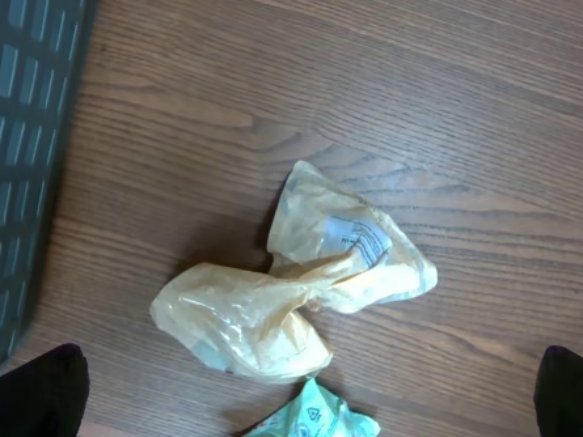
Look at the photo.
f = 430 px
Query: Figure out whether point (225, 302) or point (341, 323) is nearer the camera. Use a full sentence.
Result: Between point (341, 323) and point (225, 302), the one that comes first in depth is point (225, 302).
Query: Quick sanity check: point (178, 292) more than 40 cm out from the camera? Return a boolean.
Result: false
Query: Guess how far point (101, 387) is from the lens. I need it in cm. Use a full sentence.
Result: From the lens, point (101, 387) is about 36.0 cm away.
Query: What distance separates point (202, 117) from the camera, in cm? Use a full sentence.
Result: Point (202, 117) appears at a camera distance of 34.2 cm.
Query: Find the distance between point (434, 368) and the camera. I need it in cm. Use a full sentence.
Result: In this image, the depth of point (434, 368) is roughly 36.5 cm.
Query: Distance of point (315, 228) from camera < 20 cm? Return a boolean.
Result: false
